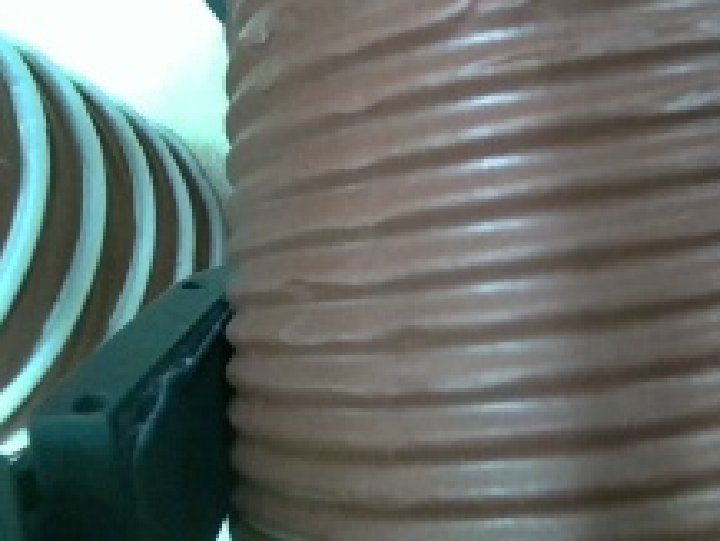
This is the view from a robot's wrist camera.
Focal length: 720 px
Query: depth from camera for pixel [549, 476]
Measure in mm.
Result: 52 mm.
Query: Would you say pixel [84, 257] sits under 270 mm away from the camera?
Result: Yes.
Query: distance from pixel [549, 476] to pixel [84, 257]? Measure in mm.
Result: 108 mm.
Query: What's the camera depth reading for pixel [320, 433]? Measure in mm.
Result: 63 mm.
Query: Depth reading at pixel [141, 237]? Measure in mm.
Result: 152 mm.
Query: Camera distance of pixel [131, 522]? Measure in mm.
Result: 68 mm.
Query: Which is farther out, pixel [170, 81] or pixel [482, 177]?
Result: Pixel [170, 81].
